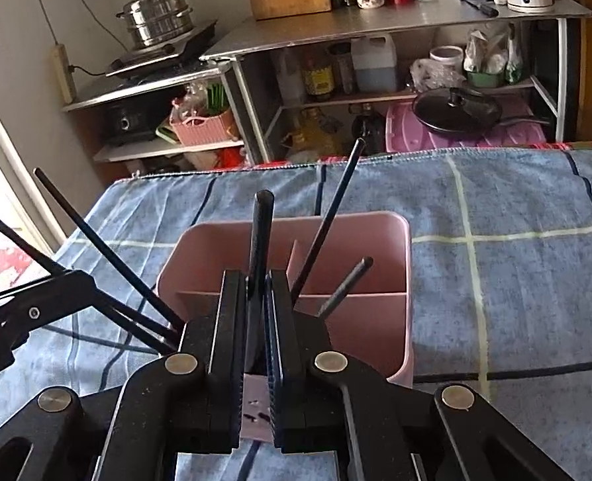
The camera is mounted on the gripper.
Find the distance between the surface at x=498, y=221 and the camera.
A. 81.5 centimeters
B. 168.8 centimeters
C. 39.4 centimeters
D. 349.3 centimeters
C.
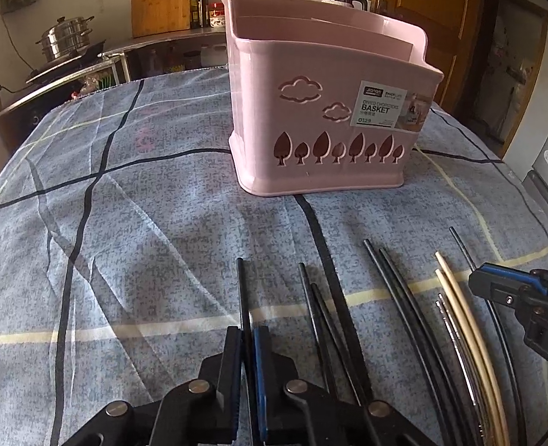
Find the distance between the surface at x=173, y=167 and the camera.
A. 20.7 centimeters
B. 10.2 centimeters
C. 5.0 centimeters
A.
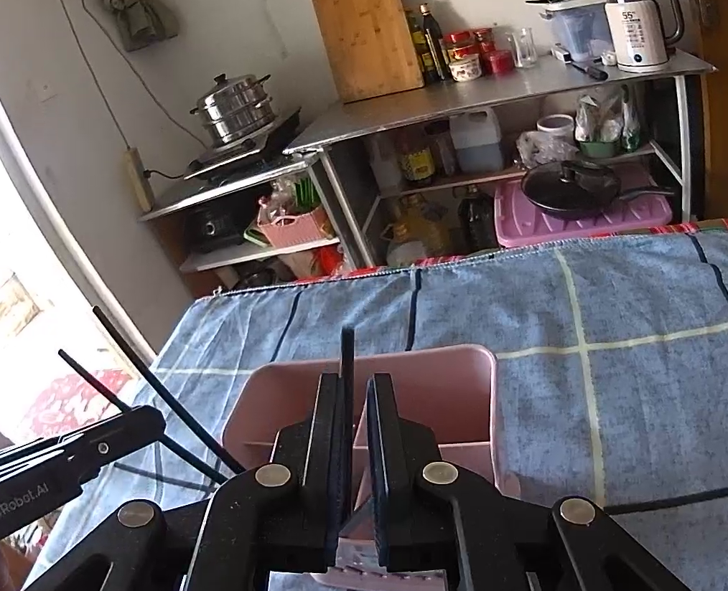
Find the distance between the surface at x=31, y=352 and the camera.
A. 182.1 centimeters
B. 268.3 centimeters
B.
